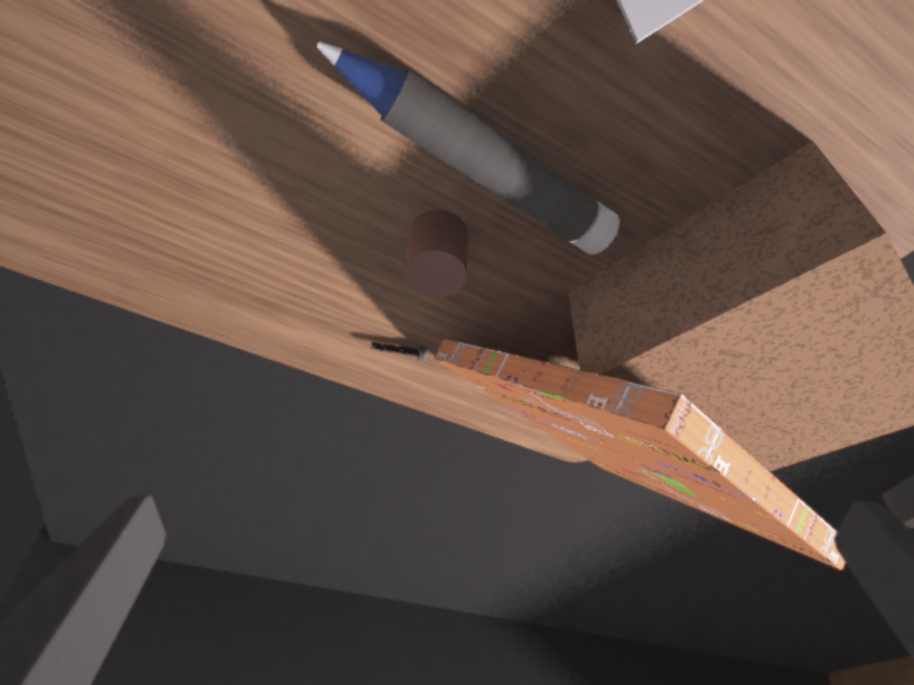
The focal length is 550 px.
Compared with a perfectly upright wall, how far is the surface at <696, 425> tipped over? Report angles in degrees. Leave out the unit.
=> 39
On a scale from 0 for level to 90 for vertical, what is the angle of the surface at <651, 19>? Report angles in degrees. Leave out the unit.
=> 0
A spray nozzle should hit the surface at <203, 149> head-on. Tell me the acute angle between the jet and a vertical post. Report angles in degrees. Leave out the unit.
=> 0
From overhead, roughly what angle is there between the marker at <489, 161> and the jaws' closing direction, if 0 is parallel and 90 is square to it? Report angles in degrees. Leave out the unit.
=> 33
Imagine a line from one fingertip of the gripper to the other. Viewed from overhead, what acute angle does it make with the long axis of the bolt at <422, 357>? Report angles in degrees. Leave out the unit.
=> 10
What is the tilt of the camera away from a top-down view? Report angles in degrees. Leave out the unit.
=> 48
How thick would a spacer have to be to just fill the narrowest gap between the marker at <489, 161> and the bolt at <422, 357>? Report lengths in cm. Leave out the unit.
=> 9.9
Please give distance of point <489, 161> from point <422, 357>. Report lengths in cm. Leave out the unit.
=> 12.3
